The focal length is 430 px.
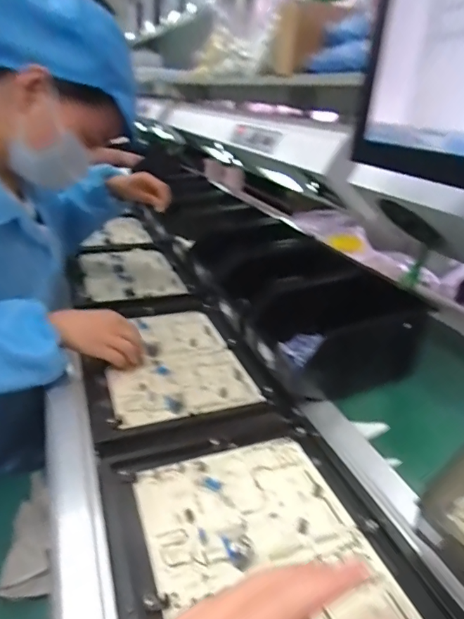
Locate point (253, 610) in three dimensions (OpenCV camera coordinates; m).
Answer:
(0.009, 0.126, 0.181)

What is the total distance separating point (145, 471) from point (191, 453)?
0.189ft

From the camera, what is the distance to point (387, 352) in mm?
609

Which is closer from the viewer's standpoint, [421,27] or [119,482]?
[421,27]

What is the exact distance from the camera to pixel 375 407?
2.024 feet

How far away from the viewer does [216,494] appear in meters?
0.46

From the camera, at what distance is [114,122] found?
670mm

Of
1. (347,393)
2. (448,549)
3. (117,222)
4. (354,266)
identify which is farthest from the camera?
(117,222)

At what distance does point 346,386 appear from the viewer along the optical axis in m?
0.61

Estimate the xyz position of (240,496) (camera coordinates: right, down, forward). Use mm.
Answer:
(9, 200, 463)

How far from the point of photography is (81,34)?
612mm

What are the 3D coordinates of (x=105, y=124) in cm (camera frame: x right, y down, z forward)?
(-19.2, -28.0, 65.5)

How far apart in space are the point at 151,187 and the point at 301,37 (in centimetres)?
41.3

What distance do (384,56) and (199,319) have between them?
0.54 meters

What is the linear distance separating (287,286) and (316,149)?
17.43 inches

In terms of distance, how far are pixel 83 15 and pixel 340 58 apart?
1.360 ft

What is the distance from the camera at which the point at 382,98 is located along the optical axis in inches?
17.90

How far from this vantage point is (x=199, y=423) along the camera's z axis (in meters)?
0.56

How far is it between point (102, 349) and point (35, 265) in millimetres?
198

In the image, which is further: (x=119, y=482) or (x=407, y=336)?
(x=407, y=336)

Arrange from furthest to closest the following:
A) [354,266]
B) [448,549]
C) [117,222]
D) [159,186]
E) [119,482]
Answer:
1. [117,222]
2. [159,186]
3. [354,266]
4. [119,482]
5. [448,549]

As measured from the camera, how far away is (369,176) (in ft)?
2.25

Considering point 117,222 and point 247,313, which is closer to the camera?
point 247,313
